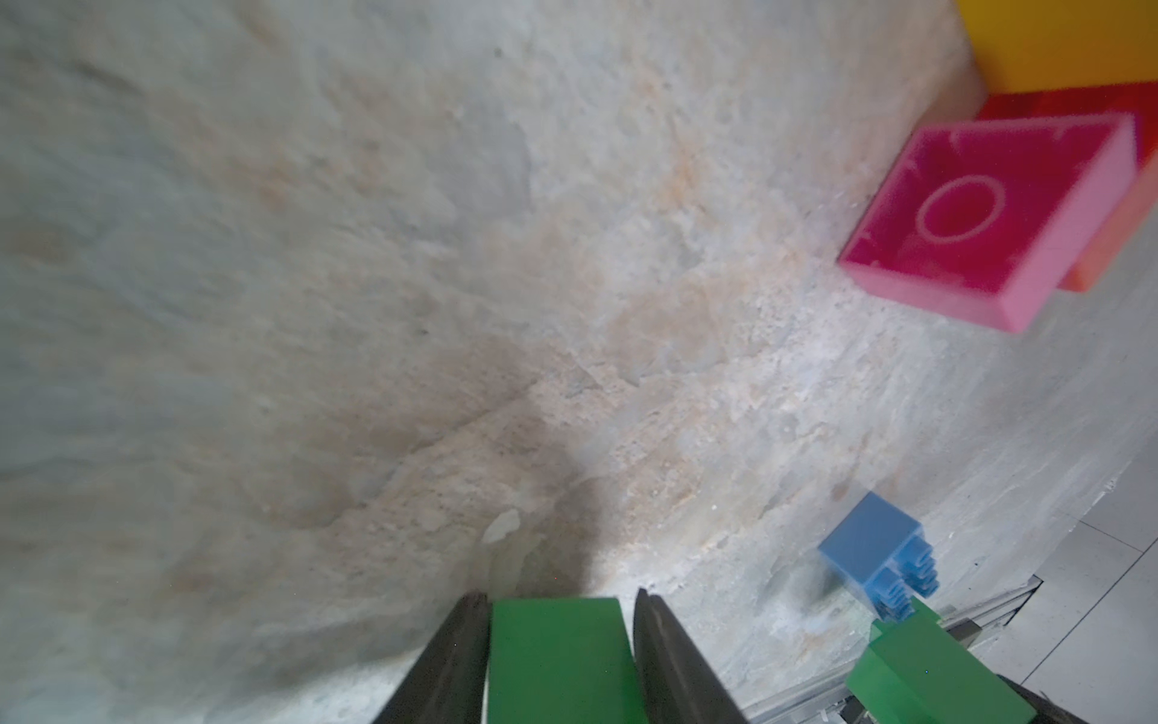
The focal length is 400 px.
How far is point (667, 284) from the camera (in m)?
0.077
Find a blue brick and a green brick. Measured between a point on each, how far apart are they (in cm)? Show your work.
Blue brick: at (878, 551), depth ≈ 14.8 cm
Green brick: at (561, 652), depth ≈ 8.2 cm
Difference across the image ≈ 11.6 cm
Depth difference = 14.8 - 8.2 = 6.6 cm
Total distance = √(difference across the image² + depth difference²) = √(11.6² + 6.6²) = 13.3 cm
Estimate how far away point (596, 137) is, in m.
0.061
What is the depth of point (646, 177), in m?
0.067
